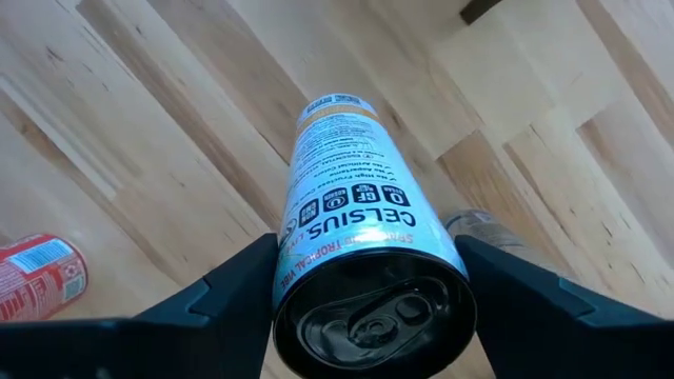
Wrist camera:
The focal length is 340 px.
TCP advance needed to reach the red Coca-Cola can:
12 cm
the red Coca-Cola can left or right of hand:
Left
